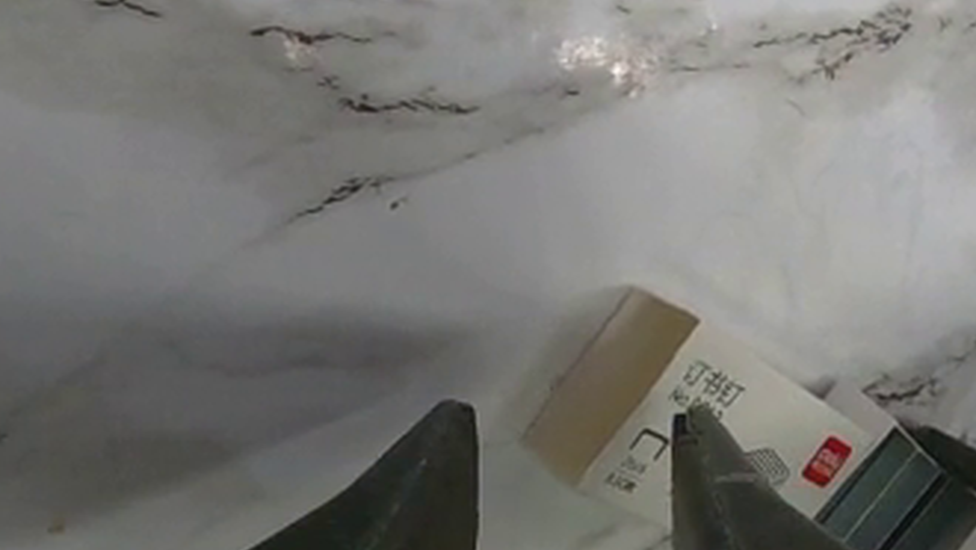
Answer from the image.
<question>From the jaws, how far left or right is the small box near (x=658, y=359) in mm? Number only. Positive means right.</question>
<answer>+11</answer>
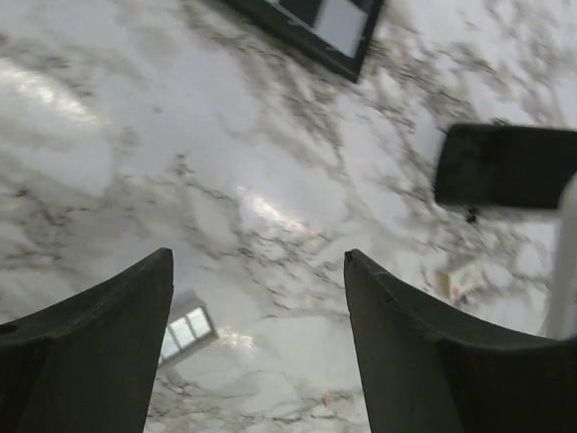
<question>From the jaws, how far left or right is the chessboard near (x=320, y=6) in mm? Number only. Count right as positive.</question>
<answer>+38</answer>
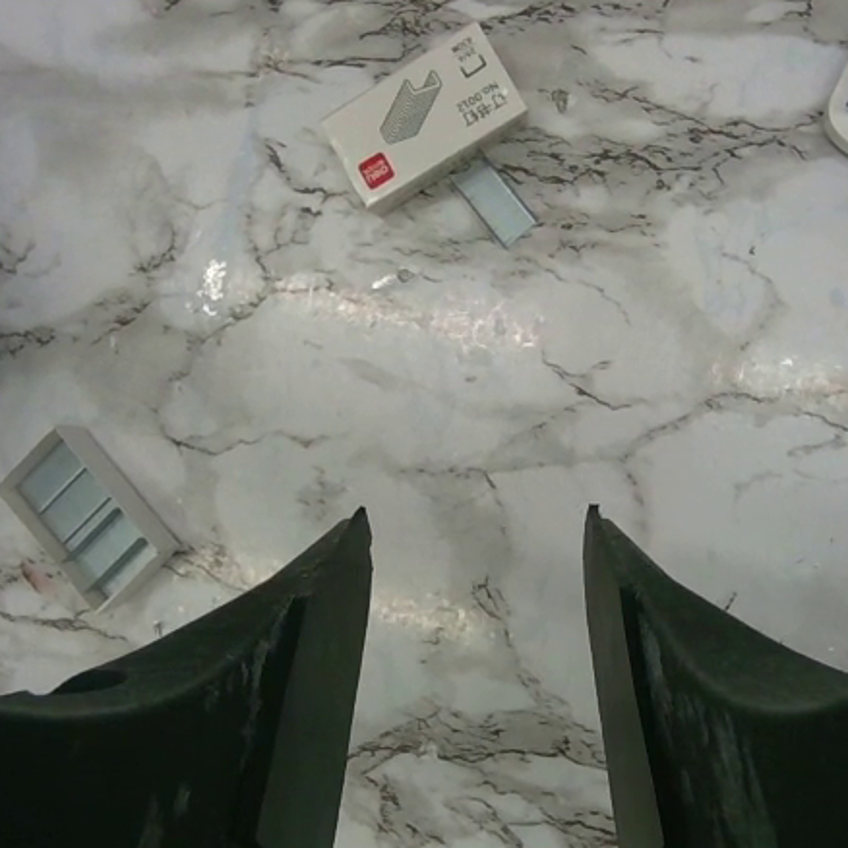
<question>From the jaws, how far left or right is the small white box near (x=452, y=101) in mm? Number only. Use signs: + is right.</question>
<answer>-9</answer>
